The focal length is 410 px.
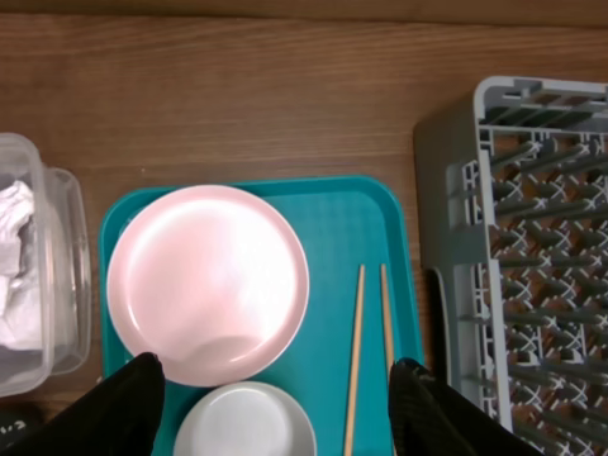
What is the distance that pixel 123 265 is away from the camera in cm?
37.7

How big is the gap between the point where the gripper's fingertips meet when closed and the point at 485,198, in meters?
0.317

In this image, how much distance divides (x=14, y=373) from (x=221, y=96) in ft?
1.085

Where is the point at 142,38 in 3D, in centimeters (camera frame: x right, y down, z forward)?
(-17.1, -20.0, 42.4)

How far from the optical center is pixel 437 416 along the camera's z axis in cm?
7.0

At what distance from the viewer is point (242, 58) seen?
444 mm

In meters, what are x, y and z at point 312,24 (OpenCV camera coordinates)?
(0.009, -0.231, 0.467)

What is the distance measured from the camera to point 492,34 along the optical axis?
1.689ft

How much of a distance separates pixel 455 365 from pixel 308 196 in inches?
8.55

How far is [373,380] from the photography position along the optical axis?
42.0cm

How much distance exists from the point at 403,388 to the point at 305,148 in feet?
1.234

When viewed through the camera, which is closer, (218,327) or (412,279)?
(218,327)

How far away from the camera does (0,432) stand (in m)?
0.344

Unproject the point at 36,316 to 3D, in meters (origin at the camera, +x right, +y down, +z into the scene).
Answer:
(-0.241, 0.079, 0.353)

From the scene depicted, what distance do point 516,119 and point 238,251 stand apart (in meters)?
0.324

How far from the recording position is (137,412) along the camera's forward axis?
0.251 ft

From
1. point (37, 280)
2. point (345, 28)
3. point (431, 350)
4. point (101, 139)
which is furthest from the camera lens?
point (345, 28)

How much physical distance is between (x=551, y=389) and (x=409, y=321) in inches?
6.90

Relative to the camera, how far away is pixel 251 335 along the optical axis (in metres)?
0.402

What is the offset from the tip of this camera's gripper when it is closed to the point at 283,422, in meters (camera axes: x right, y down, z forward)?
(-0.014, 0.153, 0.299)

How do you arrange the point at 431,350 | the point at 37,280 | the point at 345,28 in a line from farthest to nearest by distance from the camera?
the point at 345,28 → the point at 431,350 → the point at 37,280

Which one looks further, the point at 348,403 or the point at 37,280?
the point at 348,403

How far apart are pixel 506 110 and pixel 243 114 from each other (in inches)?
10.55

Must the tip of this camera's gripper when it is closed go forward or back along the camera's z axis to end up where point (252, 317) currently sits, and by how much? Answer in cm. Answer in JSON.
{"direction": "forward", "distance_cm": 30.9}

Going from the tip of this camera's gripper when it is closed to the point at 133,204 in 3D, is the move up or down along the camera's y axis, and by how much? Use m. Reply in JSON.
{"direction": "up", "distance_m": 0.057}

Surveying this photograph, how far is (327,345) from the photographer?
0.416 m

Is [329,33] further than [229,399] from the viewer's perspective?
Yes
